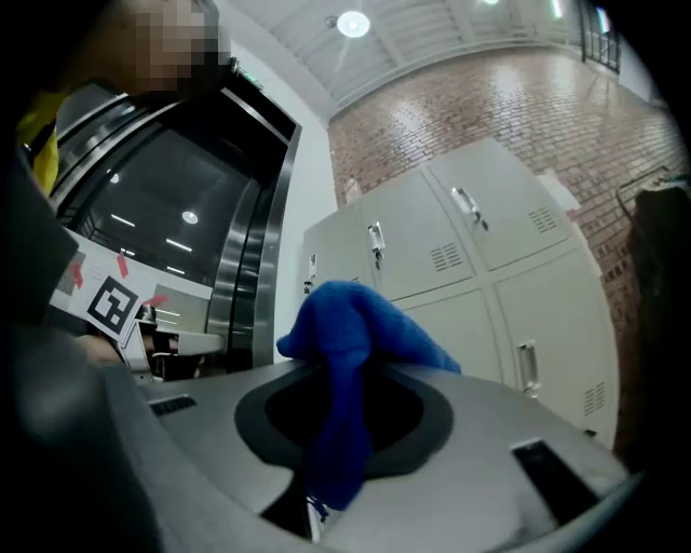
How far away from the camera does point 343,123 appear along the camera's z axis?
2053 millimetres

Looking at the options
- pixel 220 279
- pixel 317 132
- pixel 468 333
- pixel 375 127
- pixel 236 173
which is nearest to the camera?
pixel 468 333

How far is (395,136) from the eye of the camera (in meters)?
1.246

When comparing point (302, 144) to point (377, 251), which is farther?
point (302, 144)

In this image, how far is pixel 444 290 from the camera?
0.355 meters

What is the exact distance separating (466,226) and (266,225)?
71.1cm

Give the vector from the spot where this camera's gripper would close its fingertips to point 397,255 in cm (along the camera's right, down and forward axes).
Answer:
(15.6, -11.1, 34.7)

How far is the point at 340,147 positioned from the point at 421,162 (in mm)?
1295

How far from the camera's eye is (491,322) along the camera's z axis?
27.3 cm

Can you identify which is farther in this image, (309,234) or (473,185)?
(309,234)

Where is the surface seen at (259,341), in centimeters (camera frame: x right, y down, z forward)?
(-26.5, 20.3, 44.7)

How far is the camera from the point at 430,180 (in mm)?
456

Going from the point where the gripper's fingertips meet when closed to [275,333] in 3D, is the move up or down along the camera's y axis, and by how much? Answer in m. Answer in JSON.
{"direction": "down", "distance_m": 0.149}

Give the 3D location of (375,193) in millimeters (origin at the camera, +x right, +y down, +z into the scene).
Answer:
(110, -310, 576)

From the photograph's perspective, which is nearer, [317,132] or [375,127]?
[375,127]

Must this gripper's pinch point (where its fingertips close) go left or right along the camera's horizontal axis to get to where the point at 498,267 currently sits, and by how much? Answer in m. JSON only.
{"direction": "right", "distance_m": 0.354}

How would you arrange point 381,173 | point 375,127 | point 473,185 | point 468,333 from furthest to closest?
1. point 375,127
2. point 381,173
3. point 473,185
4. point 468,333

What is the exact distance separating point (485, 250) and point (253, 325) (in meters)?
0.671

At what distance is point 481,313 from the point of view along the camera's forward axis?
29.2 centimetres

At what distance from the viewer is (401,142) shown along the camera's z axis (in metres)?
1.180

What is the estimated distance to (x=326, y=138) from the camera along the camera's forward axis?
2074 millimetres

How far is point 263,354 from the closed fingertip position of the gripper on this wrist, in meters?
0.456

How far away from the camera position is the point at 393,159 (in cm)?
116.7

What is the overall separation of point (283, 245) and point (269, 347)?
435 mm

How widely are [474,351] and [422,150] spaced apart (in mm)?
1391

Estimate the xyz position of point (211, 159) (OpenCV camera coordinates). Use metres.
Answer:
(-0.788, -0.680, 0.666)

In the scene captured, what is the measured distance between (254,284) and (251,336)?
178 millimetres
